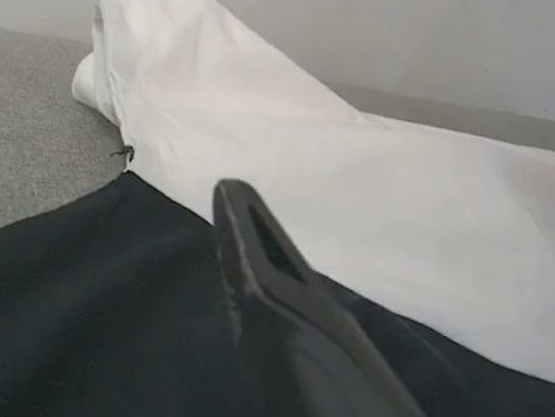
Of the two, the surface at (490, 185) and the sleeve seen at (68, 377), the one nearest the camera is the sleeve seen at (68, 377).
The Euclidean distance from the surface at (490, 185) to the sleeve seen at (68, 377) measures 22.1 cm.
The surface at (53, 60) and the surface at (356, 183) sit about 17.7 cm from each other.
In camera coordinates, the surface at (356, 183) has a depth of 30.4 cm.
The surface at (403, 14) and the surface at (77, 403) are 55.2 cm apart.
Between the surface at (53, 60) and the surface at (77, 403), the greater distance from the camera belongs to the surface at (53, 60).
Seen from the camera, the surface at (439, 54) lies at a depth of 69.5 cm.
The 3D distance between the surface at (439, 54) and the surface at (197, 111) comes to 46.6 cm.
